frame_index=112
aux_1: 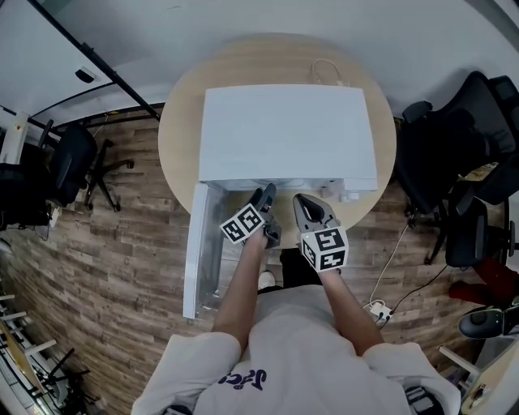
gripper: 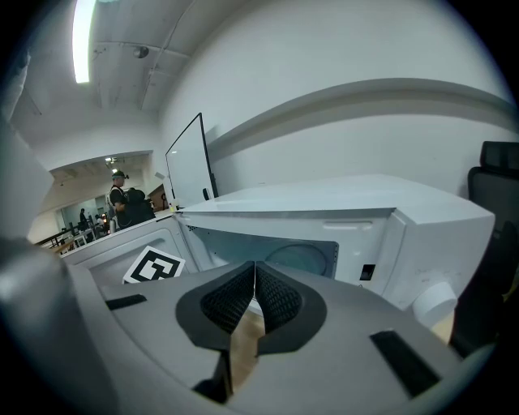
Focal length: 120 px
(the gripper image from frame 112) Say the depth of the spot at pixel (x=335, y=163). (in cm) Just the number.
67.9
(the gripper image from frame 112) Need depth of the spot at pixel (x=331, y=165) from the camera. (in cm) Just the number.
70.3
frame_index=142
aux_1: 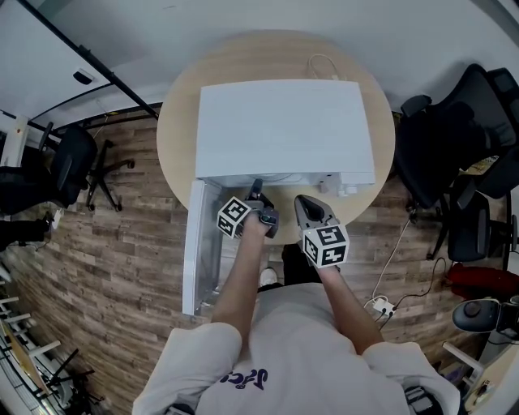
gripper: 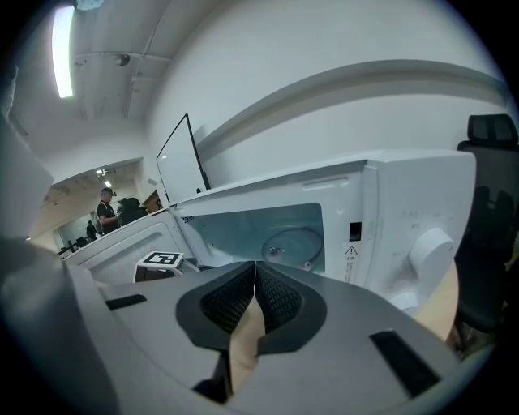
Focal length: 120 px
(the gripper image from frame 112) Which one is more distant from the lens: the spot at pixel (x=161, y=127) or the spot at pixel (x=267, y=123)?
spot at pixel (x=161, y=127)
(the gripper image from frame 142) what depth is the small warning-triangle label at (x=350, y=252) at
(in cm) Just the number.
11.0
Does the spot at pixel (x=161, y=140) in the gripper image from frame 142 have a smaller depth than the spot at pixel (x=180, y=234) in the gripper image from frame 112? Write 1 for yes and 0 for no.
0
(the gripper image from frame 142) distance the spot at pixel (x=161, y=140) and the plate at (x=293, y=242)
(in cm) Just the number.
230.2
